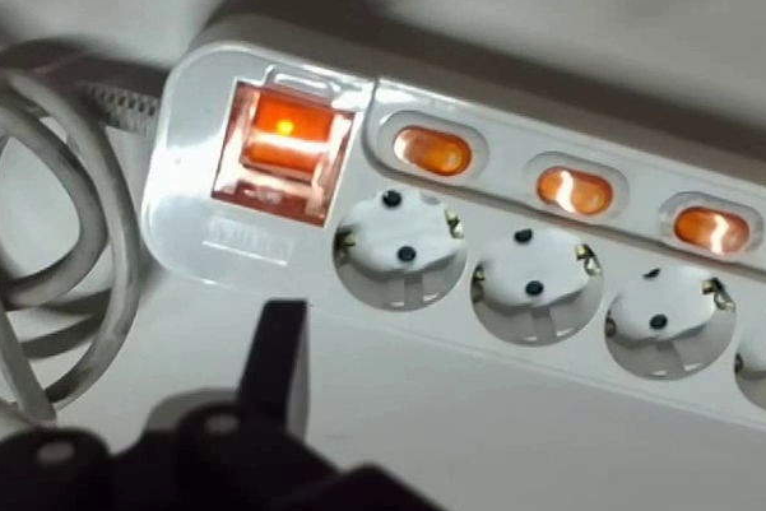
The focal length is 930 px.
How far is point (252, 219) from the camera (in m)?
0.268
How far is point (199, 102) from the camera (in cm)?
25.2
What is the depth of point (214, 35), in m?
0.253
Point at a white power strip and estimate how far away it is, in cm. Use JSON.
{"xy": [409, 195], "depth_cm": 26.8}
